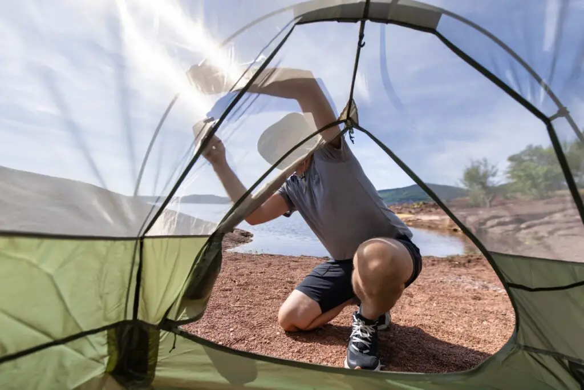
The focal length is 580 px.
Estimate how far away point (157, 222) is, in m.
1.88
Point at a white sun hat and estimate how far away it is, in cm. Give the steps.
Pixel: (288, 139)
Edge pixels: (262, 156), (313, 122)
Apparent span = √((313 − 262)² + (156 − 122)²) = 61 px
True span ≈ 24.1 cm
Distance = focal length × true span / apparent span = 580 × 24.1 / 61 = 229.1 cm
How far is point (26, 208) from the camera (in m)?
1.60
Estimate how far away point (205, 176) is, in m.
1.96
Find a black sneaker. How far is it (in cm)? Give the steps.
Pixel: (363, 345)
Edge pixels: (363, 317), (363, 369)
Apparent span = 369 − 317 = 52 px
True span ≈ 18.9 cm
Distance = focal length × true span / apparent span = 580 × 18.9 / 52 = 210.8 cm
